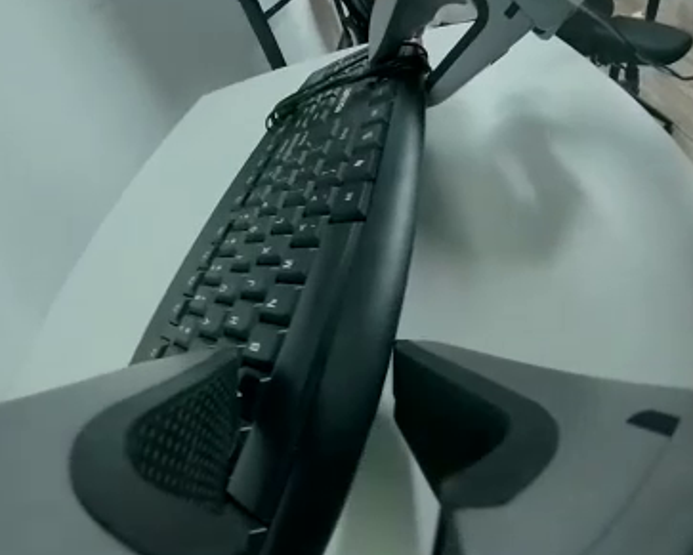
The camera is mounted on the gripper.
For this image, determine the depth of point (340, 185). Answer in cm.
About 11.8cm.
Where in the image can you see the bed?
I can't answer that: there isn't a bed in the photo.
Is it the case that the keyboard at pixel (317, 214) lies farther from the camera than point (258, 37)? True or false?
False.
